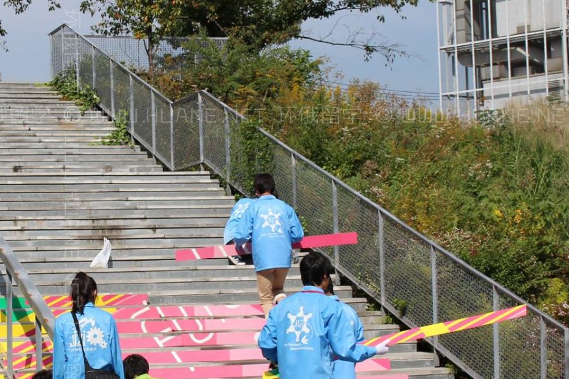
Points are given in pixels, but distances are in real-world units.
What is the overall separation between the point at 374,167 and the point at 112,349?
9159 mm

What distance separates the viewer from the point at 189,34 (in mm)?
25506

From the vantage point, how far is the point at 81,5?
2685 centimetres

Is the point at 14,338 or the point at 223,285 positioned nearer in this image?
the point at 14,338

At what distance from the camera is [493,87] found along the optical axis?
142 feet

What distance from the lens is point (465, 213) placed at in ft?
50.0

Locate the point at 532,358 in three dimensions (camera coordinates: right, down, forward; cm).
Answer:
(232, 158, 1122)

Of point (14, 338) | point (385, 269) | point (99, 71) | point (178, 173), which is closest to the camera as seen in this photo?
point (14, 338)

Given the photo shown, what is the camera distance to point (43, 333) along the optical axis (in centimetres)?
975

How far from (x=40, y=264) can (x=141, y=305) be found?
1476 millimetres

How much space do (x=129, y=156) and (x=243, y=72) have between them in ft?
10.7

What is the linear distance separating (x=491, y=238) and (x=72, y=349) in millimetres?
7026

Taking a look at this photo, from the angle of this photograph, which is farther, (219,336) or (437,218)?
(437,218)

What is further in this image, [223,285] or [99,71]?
[99,71]

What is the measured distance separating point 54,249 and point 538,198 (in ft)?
23.3

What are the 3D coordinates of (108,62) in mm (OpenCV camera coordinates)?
(-3033, -2194, 20278)

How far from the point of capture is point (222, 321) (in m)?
12.5

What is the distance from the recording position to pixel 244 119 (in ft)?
53.2

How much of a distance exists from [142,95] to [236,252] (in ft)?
20.1

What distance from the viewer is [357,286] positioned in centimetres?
1372

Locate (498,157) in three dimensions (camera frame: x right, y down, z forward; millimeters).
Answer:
(3264, -492, 18386)

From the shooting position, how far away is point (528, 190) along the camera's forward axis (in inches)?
682

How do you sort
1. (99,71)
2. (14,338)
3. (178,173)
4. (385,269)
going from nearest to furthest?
1. (14,338)
2. (385,269)
3. (178,173)
4. (99,71)
